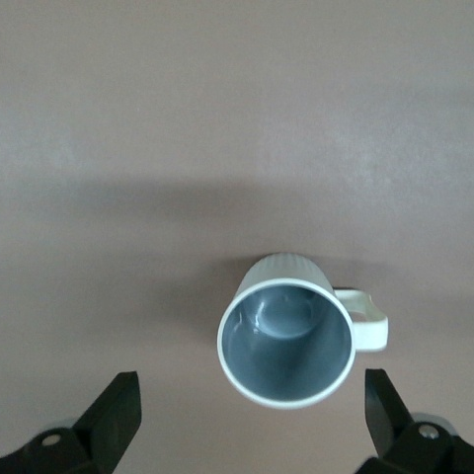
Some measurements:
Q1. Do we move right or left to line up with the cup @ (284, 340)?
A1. right

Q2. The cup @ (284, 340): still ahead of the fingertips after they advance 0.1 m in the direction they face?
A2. yes

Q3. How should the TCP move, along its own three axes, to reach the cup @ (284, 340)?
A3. right by 0.018 m; down by 0.043 m; forward by 0.152 m

